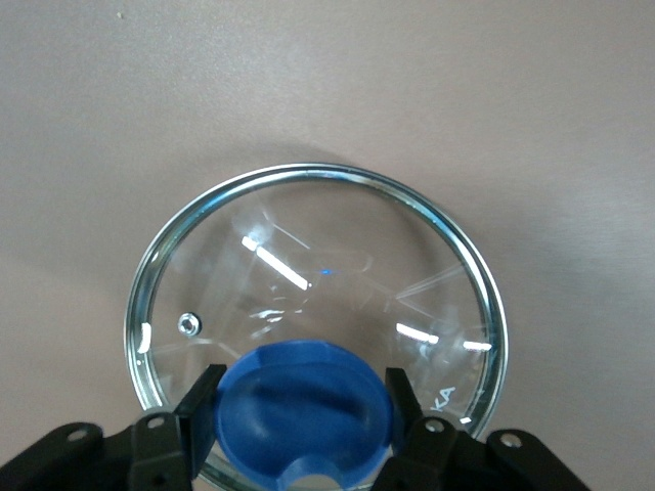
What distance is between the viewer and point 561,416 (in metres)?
0.22

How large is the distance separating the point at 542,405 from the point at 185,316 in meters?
0.20

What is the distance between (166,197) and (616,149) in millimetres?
221

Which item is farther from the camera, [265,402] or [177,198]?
[177,198]

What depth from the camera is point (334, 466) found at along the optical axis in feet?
0.46

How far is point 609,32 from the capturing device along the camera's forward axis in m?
0.17

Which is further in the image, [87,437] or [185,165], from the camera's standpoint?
[185,165]

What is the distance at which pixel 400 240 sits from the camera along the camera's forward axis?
0.658 ft

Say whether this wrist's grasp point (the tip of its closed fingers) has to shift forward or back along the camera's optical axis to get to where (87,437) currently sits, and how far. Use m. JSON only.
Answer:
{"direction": "back", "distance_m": 0.061}

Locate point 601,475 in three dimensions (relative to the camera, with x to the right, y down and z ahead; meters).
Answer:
(0.155, 0.129, 0.226)

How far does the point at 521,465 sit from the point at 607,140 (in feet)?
0.52

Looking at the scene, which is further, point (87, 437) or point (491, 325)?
point (491, 325)

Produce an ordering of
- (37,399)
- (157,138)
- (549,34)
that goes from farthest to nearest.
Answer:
(37,399)
(157,138)
(549,34)

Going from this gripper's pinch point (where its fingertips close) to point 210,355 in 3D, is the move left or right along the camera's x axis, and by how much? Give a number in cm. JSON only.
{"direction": "left", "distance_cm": 5.7}

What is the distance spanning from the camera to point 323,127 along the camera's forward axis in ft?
0.62

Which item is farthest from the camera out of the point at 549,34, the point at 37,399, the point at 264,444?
the point at 37,399

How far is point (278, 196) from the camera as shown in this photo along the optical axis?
199 mm

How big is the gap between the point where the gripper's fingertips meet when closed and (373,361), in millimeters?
61

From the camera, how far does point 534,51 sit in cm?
17.6

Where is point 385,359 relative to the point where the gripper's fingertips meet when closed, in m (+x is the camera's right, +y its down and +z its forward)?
(0.040, -0.003, 0.051)

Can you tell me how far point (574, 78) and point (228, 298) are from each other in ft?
0.65

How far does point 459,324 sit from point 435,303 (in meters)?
0.02

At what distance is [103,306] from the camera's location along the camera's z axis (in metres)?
0.22

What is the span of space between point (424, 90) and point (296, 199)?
80 millimetres

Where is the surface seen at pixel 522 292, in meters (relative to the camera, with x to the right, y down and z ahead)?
(0.099, 0.022, 0.203)

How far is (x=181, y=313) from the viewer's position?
218mm

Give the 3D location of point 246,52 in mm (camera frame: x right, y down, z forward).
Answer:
(-40, -93, 185)
